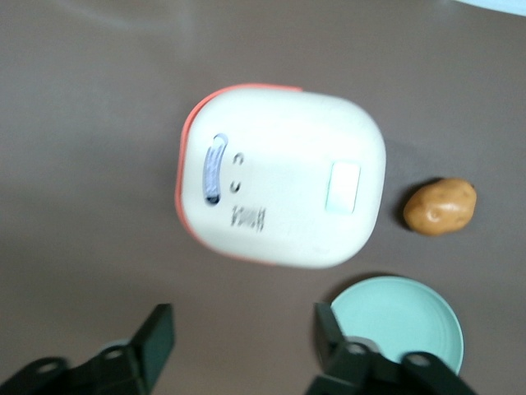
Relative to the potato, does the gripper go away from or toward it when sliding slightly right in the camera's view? toward
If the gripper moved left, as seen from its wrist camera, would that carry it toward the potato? no
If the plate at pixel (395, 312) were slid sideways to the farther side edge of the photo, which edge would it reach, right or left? left
